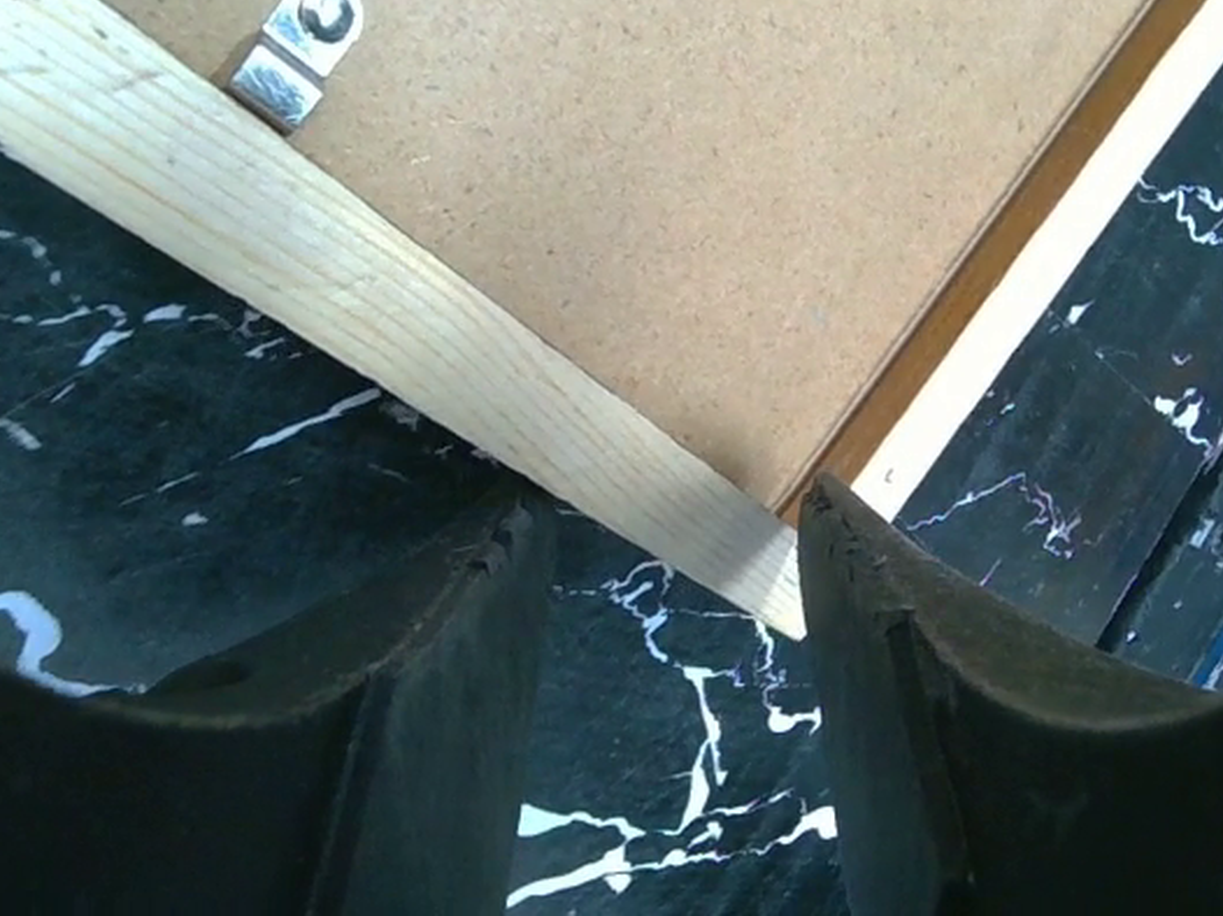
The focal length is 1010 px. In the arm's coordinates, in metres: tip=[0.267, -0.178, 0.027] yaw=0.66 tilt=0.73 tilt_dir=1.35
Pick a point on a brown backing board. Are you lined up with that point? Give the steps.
Brown backing board: at (749, 19)
Going straight down, the gripper lands at: (660, 479)
Error right in the image ≈ 0.019 m
Error up in the image ≈ 0.064 m
Image right, in the arm's axes = (cos(yaw), sin(yaw)) = (cos(0.66), sin(0.66)) = (0.790, 0.613)
Image up, in the arm's axes = (-sin(yaw), cos(yaw)) = (-0.613, 0.790)
Move = error right · image right + error up · image up = 0.019 · (0.790, 0.613) + 0.064 · (-0.613, 0.790) = (-0.024, 0.062) m
Goal = tip + move = (0.267, -0.178) + (-0.024, 0.062) = (0.243, -0.116) m
Distance to move = √((-0.024)² + 0.062²) = 0.066 m
Lined up (within 0.02 m)? 0.066 ≥ 0.02, so no
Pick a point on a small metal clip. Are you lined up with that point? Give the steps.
Small metal clip: at (310, 31)
Going straight down, the gripper lands at: (660, 479)
Error right in the image ≈ -0.040 m
Error up in the image ≈ 0.066 m
Image right, in the arm's axes = (cos(yaw), sin(yaw)) = (cos(0.66), sin(0.66)) = (0.790, 0.613)
Image up, in the arm's axes = (-sin(yaw), cos(yaw)) = (-0.613, 0.790)
Move = error right · image right + error up · image up = -0.040 · (0.790, 0.613) + 0.066 · (-0.613, 0.790) = (-0.072, 0.028) m
Goal = tip + move = (0.267, -0.178) + (-0.072, 0.028) = (0.195, -0.150) m
Distance to move = √((-0.072)² + 0.028²) = 0.077 m
Lined up (within 0.02 m)? 0.077 ≥ 0.02, so no
